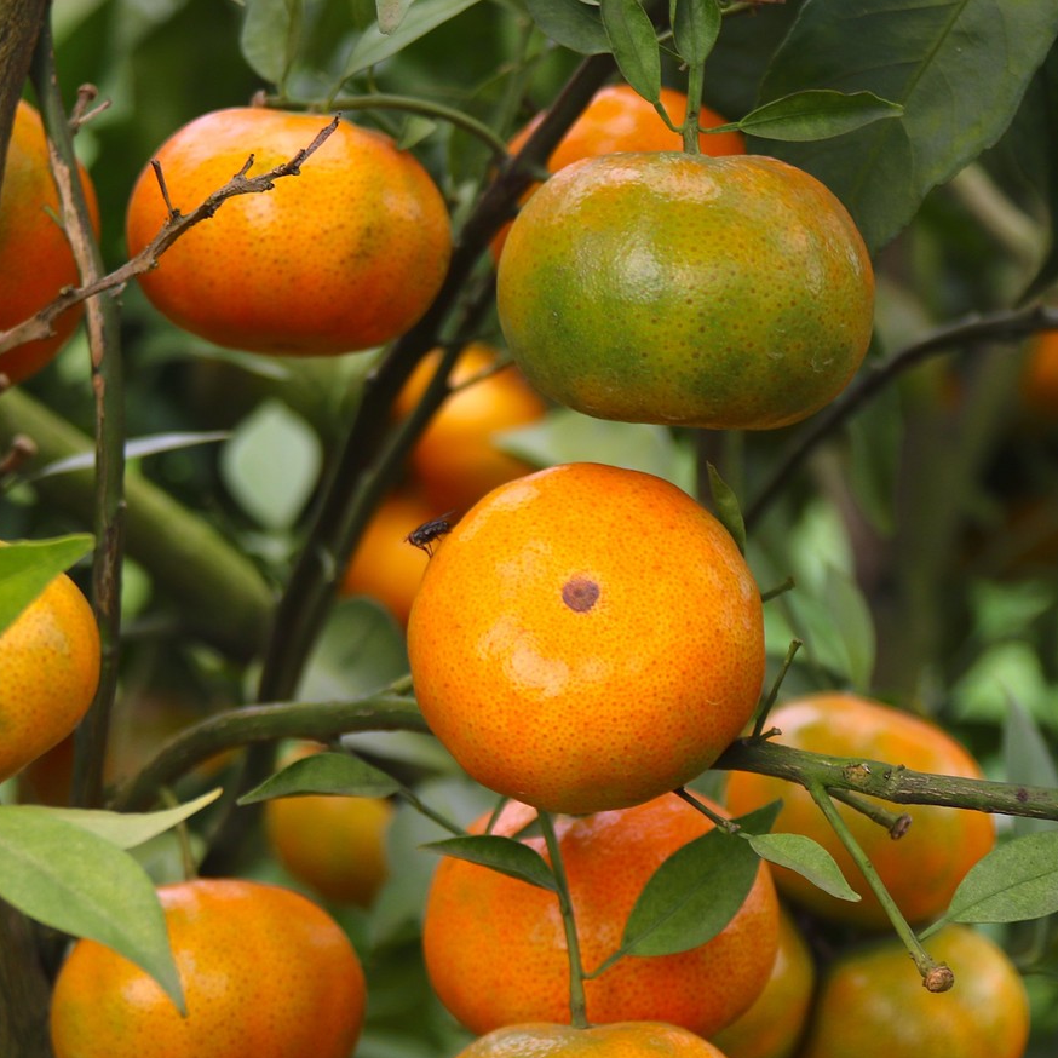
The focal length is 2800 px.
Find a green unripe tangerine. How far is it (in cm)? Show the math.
Location: (686, 289)
Edge pixels: (495, 280), (872, 304)
Size in the image = sqrt((872 - 495)^2 + (304 - 280)^2) = 378 px
Actual size: about 6.5 cm
Distance from the camera = focal length * actual size / size in the image = 2800 * 6.5 / 378 = 48.1 cm
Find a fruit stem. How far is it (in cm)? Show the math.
Location: (564, 923)
Edge pixels: (544, 812), (584, 1029)
Size in the image = sqrt((584 - 544)^2 + (1029 - 812)^2) = 221 px
Actual size: about 4.1 cm
Distance from the camera = focal length * actual size / size in the image = 2800 * 4.1 / 221 = 51.9 cm
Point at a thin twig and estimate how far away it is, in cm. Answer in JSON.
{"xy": [132, 265], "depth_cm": 51.4}
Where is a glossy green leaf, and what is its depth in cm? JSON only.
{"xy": [931, 46], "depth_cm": 52.9}
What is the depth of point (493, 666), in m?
0.481
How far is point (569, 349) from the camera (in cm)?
48.9
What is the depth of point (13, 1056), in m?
0.584
